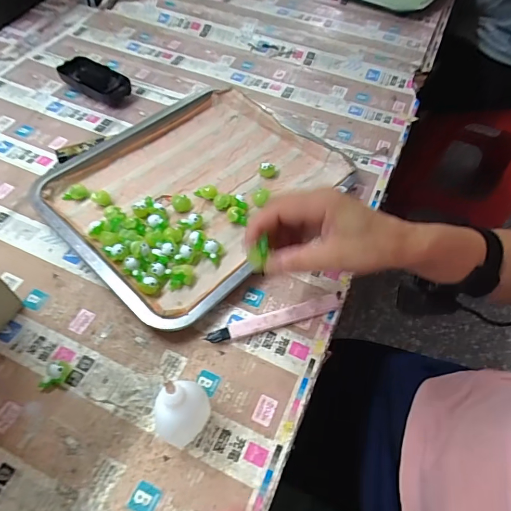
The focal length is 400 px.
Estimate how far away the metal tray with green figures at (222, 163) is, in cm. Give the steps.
Edge pixels: (125, 305), (319, 138)
Real size across the view ≈ 30.0 cm
Size in the image = √((319 − 125)² + (305 − 138)²) = 256 px
Depth = focal length × real size ÷ size in the image = 400 × 30.0 ÷ 256 = 46.9 cm
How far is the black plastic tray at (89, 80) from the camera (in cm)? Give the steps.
Edge pixels: (62, 63), (128, 96)
Real size across the view ≈ 10.7 cm
Size in the image = √((128 − 62)² + (96 − 63)²) = 74 px
Depth = focal length × real size ÷ size in the image = 400 × 10.7 ÷ 74 = 57.8 cm
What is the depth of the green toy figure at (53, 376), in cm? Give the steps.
Edge pixels: (62, 361), (45, 389)
Real size across the view ≈ 2.9 cm
Size in the image = √((62 − 45)² + (389 − 361)²) = 33 px
Depth = focal length × real size ÷ size in the image = 400 × 2.9 ÷ 33 = 35.2 cm
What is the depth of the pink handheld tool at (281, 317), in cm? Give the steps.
Edge pixels: (205, 339), (341, 299)
Real size across the view ≈ 13.5 cm
Size in the image = √((341 − 205)² + (339 − 299)²) = 142 px
Depth = focal length × real size ÷ size in the image = 400 × 13.5 ÷ 142 = 38.0 cm
